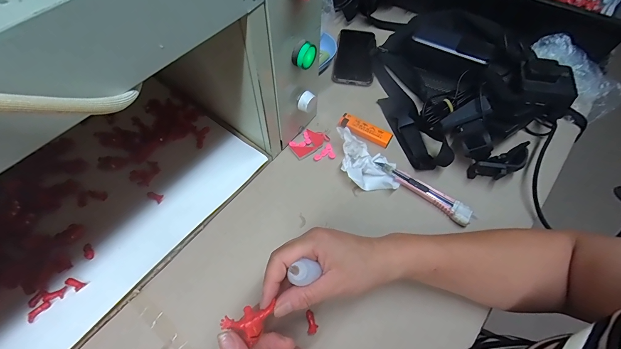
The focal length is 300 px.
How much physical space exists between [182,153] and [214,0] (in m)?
0.246

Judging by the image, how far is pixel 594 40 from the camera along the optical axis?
0.484m

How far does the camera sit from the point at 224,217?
1.251 ft

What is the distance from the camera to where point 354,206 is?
402 mm

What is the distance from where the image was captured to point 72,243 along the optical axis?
13.64 inches

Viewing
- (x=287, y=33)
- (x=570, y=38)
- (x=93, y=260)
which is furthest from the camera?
(x=570, y=38)

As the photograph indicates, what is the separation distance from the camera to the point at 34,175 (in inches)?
14.93

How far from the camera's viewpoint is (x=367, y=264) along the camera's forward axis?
27.5 cm

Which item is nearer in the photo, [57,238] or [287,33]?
[287,33]

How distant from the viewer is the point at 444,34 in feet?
1.644

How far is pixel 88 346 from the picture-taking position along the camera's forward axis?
307 mm

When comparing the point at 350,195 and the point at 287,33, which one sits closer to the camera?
the point at 287,33

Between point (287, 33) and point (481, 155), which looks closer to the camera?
point (287, 33)

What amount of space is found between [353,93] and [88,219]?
0.412m

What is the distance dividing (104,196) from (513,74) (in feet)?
2.084

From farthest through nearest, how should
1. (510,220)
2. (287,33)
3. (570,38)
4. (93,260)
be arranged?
(570,38), (510,220), (93,260), (287,33)

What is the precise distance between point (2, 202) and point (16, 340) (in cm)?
16.1

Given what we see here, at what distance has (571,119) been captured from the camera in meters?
0.467

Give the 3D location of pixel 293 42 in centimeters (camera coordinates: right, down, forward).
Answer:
(-1.8, -14.1, 32.1)

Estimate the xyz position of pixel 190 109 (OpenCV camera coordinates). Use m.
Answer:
(-0.181, -0.097, 0.453)

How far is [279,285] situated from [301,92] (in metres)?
0.240

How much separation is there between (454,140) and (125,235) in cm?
45.8

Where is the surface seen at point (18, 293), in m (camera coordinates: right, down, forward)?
(-0.310, 0.127, 0.319)
